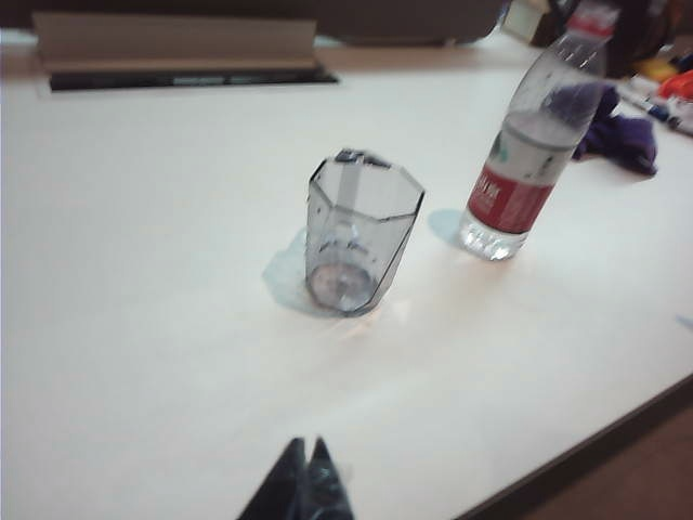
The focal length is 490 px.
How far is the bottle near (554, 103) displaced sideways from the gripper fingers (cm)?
15.8 centimetres right

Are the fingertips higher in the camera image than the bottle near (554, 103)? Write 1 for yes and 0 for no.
0

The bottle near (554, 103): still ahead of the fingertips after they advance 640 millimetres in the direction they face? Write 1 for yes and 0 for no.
0

